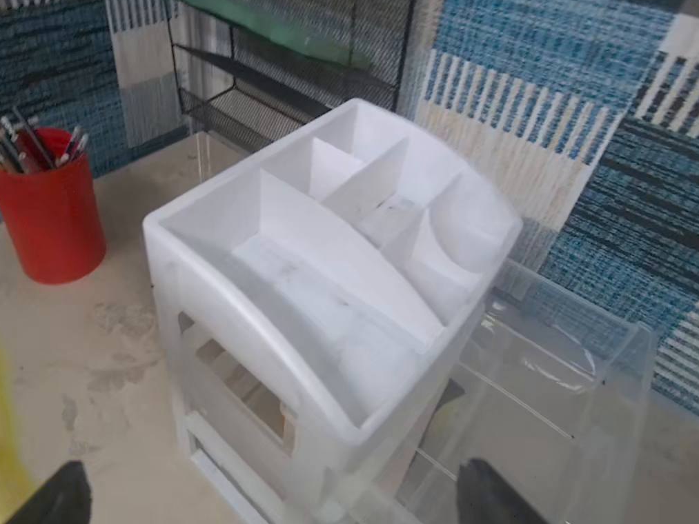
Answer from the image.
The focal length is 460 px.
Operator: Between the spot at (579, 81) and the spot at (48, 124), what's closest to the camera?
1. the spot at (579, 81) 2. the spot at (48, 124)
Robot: 1. the spot at (579, 81)
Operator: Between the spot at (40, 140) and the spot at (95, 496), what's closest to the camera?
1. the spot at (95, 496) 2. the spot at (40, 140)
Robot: 1. the spot at (95, 496)
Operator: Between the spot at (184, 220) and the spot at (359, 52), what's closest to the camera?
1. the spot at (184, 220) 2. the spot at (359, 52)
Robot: 1. the spot at (184, 220)
